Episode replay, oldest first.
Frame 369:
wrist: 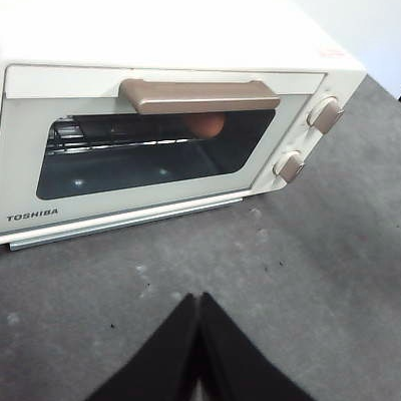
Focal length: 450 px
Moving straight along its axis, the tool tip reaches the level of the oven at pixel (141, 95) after 20.1cm.
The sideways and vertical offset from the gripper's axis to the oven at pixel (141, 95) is 3.9cm to the left and 2.8cm up.
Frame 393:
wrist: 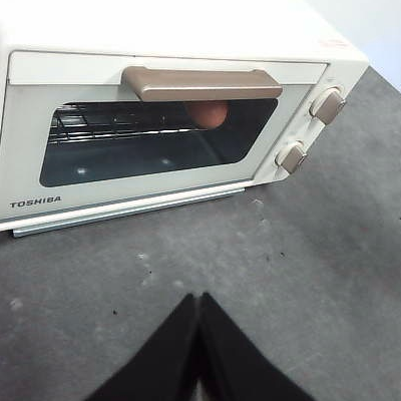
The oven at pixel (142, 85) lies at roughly 30.1cm from the camera.
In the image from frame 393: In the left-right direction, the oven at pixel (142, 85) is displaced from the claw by 3.8cm to the left.
